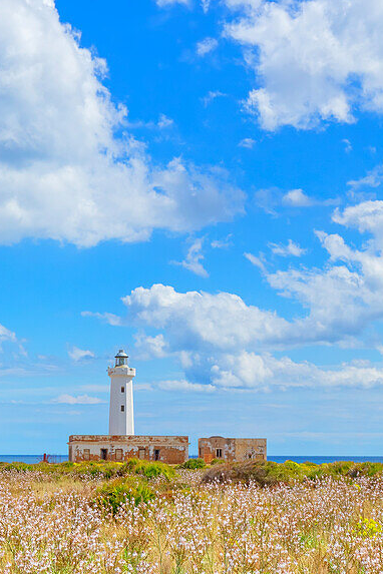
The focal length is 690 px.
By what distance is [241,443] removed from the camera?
43280mm

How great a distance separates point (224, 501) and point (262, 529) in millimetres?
4050

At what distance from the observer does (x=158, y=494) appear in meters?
13.9

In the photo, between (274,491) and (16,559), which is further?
(274,491)

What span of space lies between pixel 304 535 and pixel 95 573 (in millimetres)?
3914

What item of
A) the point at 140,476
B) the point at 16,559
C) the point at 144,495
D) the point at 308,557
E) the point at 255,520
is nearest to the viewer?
the point at 16,559

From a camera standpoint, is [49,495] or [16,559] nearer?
[16,559]

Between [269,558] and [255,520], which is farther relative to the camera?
[255,520]

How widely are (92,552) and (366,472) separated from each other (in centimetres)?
1483

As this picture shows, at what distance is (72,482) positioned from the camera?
18973mm

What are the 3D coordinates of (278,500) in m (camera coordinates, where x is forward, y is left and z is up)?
(12.61, -1.57, -3.97)

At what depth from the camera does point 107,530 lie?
9.74 meters

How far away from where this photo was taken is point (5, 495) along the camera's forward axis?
12279 mm

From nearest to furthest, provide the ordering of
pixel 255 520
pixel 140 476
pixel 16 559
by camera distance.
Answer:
pixel 16 559
pixel 255 520
pixel 140 476

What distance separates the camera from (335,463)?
23369 mm

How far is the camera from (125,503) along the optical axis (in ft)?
38.0

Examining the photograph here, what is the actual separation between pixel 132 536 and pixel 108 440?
115 feet

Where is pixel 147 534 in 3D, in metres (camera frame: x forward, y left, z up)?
(9.19, 0.60, -3.41)

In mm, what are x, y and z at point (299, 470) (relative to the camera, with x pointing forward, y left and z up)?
(19817, -3058, -5346)

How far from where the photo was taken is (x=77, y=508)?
36.6ft

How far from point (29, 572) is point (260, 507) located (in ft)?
19.2

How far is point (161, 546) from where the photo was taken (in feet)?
28.2

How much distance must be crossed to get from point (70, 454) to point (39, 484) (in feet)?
86.7
